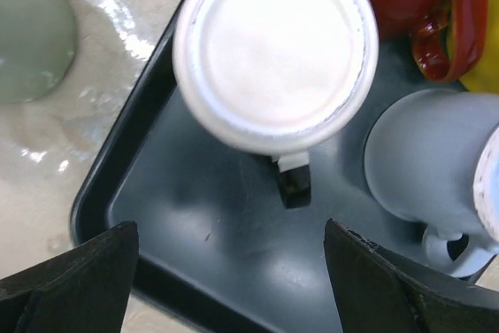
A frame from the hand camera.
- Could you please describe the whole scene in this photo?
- A dark tray sits on a pale, shiny surface and holds several mugs, including a pale one seen from above and another lying on its side. Part of a red item and something yellow show at the upper right, and a greenish rounded object stands outside the tray at the upper left. Two dark gripper fingers reach in from the bottom of the view.
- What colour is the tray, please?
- Dark grey, almost black
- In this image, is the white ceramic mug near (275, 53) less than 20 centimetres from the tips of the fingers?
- yes
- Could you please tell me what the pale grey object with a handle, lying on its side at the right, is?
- A mug
